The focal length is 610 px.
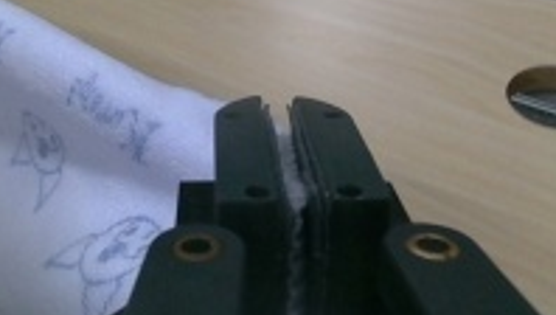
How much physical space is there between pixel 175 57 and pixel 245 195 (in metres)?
0.33

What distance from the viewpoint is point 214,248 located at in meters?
0.07

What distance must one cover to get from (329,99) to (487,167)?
9.2 centimetres

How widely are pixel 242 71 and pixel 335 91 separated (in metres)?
0.06

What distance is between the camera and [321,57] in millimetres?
378

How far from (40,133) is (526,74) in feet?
0.90

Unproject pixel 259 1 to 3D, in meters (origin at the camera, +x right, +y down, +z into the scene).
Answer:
(-0.014, -0.111, 0.427)

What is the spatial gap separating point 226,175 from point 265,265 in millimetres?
13

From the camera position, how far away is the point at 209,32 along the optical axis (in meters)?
0.41

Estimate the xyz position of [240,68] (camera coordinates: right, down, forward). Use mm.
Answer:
(-24, -56, 381)

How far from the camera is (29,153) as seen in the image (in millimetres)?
173

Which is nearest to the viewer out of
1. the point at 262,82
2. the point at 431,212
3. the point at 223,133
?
the point at 223,133

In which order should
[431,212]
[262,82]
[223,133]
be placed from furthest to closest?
[262,82], [431,212], [223,133]

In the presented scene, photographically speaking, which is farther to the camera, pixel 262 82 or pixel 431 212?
pixel 262 82

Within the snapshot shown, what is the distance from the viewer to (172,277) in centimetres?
6.5

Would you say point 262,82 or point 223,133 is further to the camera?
point 262,82

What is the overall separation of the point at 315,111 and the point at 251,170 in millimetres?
34

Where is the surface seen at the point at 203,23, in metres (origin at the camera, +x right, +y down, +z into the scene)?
(-0.052, -0.093, 0.417)

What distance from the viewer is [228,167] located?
0.09 metres

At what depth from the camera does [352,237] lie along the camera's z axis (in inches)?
3.21

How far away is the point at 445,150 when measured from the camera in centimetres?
31.8

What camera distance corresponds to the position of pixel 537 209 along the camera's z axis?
288 mm
